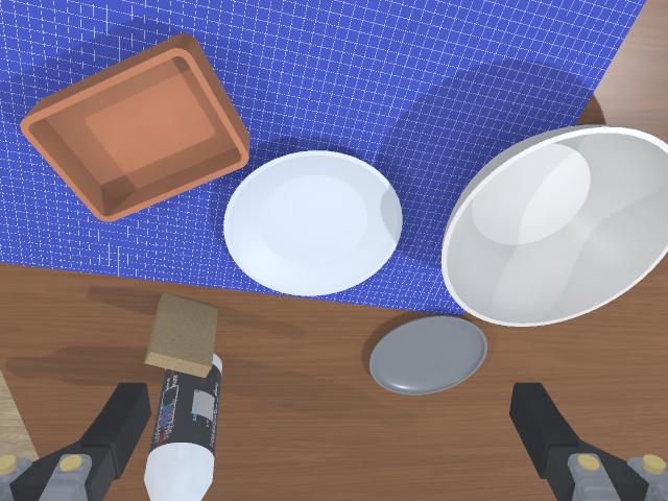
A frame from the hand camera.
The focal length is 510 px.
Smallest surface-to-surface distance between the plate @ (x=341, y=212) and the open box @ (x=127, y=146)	1.4 centimeters
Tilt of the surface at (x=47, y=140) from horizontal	90 degrees
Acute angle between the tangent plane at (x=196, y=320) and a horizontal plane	90 degrees
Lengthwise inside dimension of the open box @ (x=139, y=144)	12.4 centimeters
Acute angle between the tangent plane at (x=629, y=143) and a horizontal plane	61 degrees
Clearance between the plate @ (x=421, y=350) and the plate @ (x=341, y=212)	8.7 centimeters
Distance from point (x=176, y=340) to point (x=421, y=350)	27.8 centimeters
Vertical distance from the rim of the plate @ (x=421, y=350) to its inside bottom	0.8 centimeters
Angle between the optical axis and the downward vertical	39 degrees
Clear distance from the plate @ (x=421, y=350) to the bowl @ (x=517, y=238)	7.4 centimeters
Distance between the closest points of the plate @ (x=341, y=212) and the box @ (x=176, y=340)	6.5 centimeters
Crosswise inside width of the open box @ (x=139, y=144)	8.6 centimeters
